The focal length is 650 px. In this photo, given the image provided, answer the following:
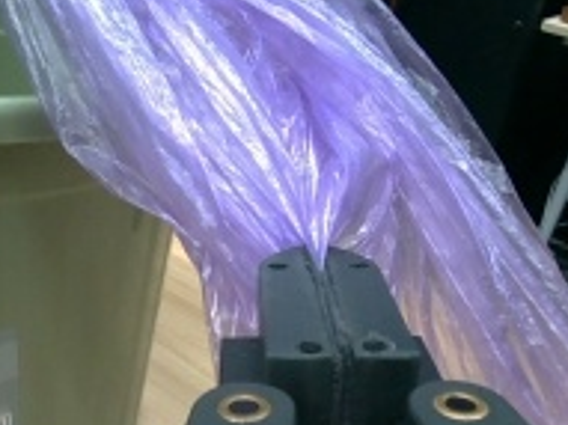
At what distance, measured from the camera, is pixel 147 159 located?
5.18 inches

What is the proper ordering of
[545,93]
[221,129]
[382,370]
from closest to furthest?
[382,370] < [221,129] < [545,93]

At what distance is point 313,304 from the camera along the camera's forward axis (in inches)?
3.48

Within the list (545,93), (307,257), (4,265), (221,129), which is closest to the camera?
(307,257)

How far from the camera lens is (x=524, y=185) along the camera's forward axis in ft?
6.369

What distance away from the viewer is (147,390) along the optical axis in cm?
35.4

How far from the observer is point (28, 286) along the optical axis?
0.197 meters

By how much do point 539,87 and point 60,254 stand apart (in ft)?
5.615

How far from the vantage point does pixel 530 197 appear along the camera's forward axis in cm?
195.3

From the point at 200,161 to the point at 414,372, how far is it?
0.067m

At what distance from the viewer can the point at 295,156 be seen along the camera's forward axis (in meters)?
0.135

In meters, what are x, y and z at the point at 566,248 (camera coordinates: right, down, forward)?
(0.889, 0.115, 2.069)

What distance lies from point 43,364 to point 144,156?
0.395 feet

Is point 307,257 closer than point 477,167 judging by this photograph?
Yes

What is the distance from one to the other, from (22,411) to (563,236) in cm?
208.4

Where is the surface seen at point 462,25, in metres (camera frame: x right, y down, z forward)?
(0.475, -0.499, 1.779)

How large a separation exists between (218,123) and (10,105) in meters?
0.060

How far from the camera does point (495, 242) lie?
0.130 m

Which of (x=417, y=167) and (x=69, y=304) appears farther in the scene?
(x=69, y=304)

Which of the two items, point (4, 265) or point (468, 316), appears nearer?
point (468, 316)

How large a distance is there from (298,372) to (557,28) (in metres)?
1.465

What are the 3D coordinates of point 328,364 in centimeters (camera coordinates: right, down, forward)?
(0.5, 1.8, 7.7)

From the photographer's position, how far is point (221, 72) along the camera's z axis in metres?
0.142
